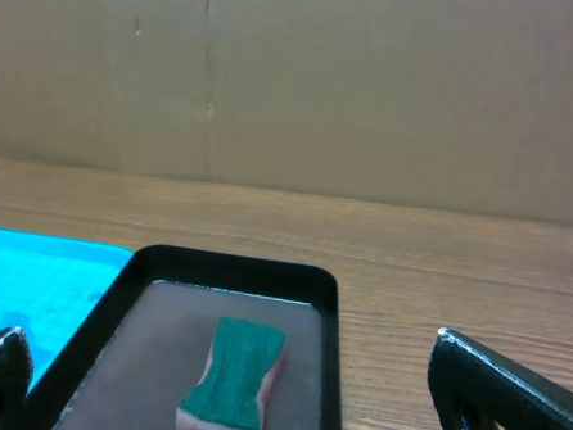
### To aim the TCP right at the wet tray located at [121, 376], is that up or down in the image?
down

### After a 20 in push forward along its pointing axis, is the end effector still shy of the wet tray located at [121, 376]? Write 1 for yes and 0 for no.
0

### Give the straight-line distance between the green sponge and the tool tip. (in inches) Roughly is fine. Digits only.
9

